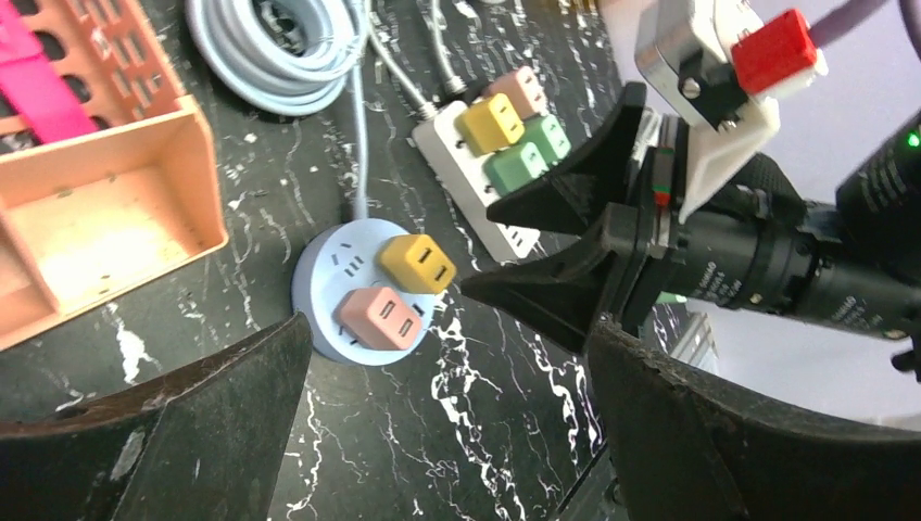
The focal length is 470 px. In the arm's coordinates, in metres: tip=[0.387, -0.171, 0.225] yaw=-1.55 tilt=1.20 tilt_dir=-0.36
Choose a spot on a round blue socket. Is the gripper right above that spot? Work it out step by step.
Round blue socket: pixel (337, 268)
Where the gripper would land: (224, 332)
Offset right in the image ≈ 0.062 m
Offset up in the image ≈ 0.045 m
Image right, in the arm's axes = (cos(yaw), sin(yaw)) = (cos(-1.55), sin(-1.55)) = (0.021, -1.000)
Image up, in the arm's axes = (-sin(yaw), cos(yaw)) = (1.000, 0.021)
Move = offset right × image right + offset up × image up = 0.062 × (0.021, -1.000) + 0.045 × (1.000, 0.021) = (0.046, -0.061) m
Target = tip + move = (0.387, -0.171) + (0.046, -0.061) = (0.433, -0.232) m
Distance to move = √(0.046² + (-0.061)²) = 0.076 m
Lined up (within 0.02 m)? 0.076 ≥ 0.02, so no
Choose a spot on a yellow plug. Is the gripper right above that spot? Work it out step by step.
Yellow plug: pixel (414, 261)
Where the gripper would land: (224, 332)
Offset right in the image ≈ 0.093 m
Offset up in the image ≈ 0.047 m
Image right, in the arm's axes = (cos(yaw), sin(yaw)) = (cos(-1.55), sin(-1.55)) = (0.021, -1.000)
Image up, in the arm's axes = (-sin(yaw), cos(yaw)) = (1.000, 0.021)
Move = offset right × image right + offset up × image up = 0.093 × (0.021, -1.000) + 0.047 × (1.000, 0.021) = (0.049, -0.092) m
Target = tip + move = (0.387, -0.171) + (0.049, -0.092) = (0.436, -0.263) m
Distance to move = √(0.049² + (-0.092)²) = 0.104 m
Lined up (within 0.02 m)? 0.104 ≥ 0.02, so no
